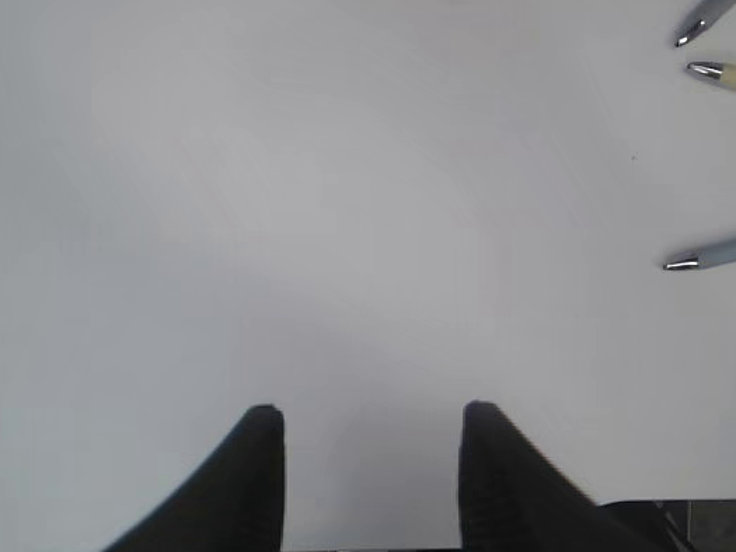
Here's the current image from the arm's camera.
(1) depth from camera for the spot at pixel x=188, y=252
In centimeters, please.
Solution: Depth: 35.1 cm.
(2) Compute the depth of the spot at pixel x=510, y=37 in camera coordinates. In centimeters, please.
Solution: Looks like 36.0 cm.
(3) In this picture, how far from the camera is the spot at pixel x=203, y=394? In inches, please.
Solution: Its depth is about 14.0 in.
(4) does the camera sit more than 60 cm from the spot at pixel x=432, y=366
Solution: No.
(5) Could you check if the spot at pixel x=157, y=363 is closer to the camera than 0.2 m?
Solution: No.
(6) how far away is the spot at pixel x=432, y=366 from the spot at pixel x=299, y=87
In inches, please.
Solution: Approximately 6.3 in.
